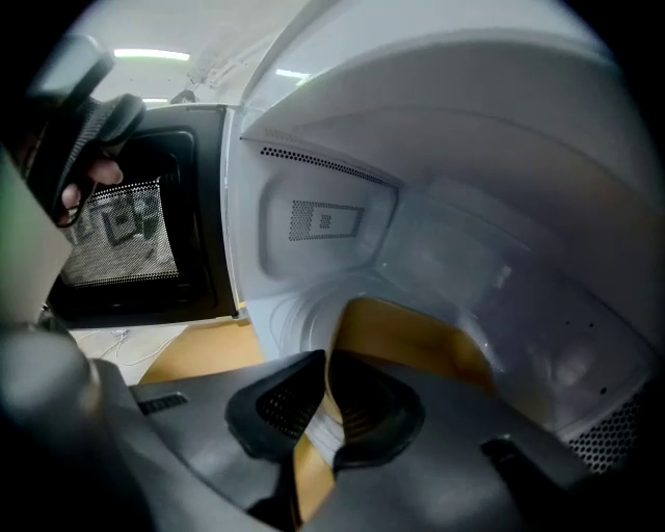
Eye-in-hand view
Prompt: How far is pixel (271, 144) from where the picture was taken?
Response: Approximately 0.105m.

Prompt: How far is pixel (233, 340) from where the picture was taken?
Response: Approximately 0.182m.

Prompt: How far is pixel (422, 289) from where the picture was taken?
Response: Approximately 0.265m.

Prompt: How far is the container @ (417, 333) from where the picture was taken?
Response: Approximately 0.150m.

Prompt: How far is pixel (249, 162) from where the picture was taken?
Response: Approximately 0.106m.

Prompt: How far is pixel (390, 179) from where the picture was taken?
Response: Approximately 0.214m.

